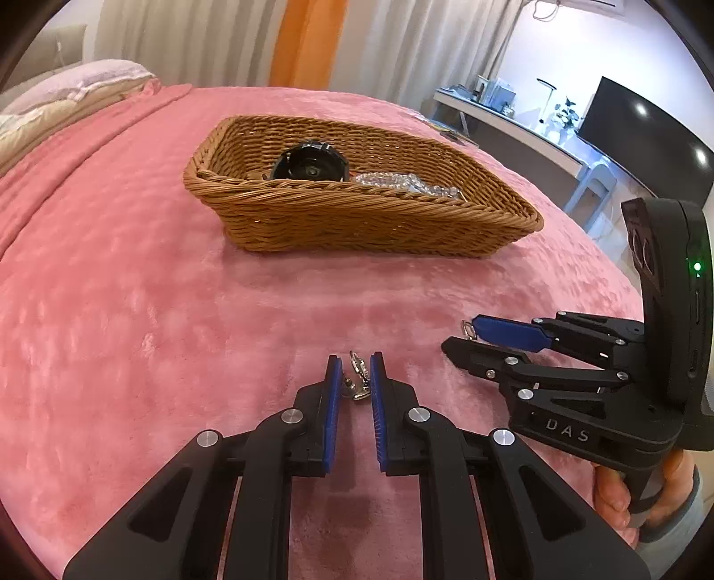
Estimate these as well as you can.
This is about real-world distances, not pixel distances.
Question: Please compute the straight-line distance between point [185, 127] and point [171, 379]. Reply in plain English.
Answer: Close to 19.0 inches.

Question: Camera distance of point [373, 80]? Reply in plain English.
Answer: It's roughly 61.2 inches from the lens.

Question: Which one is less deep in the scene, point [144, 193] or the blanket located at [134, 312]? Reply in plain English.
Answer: That would be the blanket located at [134, 312].

